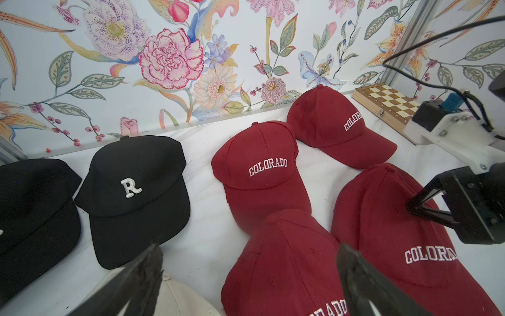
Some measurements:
To center the gripper on the cream cap at [176, 298], go left or right?
left
up or down, tool frame, gripper line to the cream cap at [176, 298], how far
Use centimeters.
13.6 down
what is distance of the cream cap at [176, 298] to the camera
Use centimeters.
19.7
